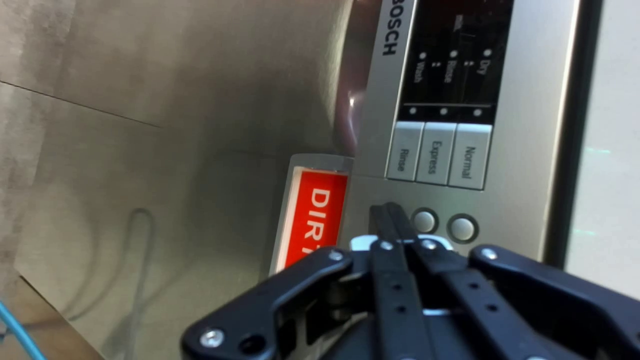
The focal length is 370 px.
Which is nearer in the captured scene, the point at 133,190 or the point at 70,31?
the point at 133,190

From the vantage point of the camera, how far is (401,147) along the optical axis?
0.190 m

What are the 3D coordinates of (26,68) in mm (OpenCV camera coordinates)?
(-514, -198, 637)

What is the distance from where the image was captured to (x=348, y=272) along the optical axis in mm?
119

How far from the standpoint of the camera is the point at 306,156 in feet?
0.789

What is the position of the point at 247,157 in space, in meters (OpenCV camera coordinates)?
(-0.061, -0.021, 0.300)

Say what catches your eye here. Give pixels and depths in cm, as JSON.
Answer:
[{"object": "dishwasher", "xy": [240, 115], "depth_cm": 31.5}]

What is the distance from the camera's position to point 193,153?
13.88 inches

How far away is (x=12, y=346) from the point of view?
643 mm

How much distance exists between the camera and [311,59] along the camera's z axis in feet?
0.881

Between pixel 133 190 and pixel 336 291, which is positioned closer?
pixel 336 291

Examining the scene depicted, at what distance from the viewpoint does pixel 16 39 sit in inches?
24.50

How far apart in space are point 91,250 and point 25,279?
237mm

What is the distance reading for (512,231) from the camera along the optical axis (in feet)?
0.520

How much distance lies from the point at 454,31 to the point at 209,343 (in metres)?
0.178

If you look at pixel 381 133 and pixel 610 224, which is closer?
pixel 610 224

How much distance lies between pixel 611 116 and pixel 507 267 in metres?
0.087

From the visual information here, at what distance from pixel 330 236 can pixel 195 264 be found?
15.9 centimetres
